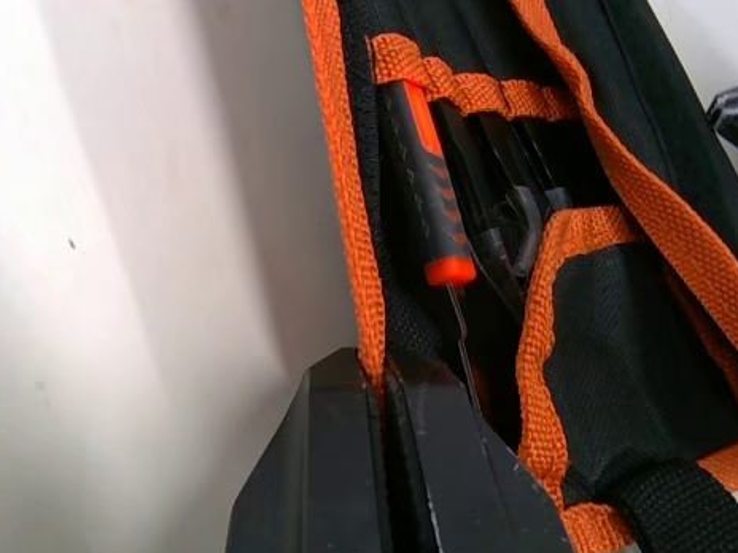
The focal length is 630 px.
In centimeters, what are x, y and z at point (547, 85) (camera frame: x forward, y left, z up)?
(14.8, -4.0, 4.4)

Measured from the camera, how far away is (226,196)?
10.8cm

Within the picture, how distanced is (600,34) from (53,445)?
5.83 inches

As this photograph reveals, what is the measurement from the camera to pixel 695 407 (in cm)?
13.1

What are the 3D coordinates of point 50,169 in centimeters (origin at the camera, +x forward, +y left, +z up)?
(9.5, 5.0, 1.7)

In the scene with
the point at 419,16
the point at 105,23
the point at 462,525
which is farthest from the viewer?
the point at 419,16

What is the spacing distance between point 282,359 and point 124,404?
2.6 centimetres

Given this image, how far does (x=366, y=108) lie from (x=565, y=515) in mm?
77

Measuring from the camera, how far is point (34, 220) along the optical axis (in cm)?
9.1

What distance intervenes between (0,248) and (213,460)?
0.044 metres

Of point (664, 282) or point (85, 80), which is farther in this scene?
point (664, 282)

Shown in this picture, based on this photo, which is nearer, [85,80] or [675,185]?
[85,80]

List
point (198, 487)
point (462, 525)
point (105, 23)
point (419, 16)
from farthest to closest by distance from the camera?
point (419, 16) > point (105, 23) > point (198, 487) > point (462, 525)

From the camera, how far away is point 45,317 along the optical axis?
0.284ft

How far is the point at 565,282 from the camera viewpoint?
12.2 cm

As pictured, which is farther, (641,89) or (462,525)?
(641,89)

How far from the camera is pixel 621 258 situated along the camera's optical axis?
0.133 meters

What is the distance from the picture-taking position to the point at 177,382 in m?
0.092

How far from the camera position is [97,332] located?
0.293ft

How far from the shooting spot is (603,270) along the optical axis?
12.8 centimetres

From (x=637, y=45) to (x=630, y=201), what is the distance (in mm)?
46

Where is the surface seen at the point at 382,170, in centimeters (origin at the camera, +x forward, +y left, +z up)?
(11.0, -0.2, 1.8)
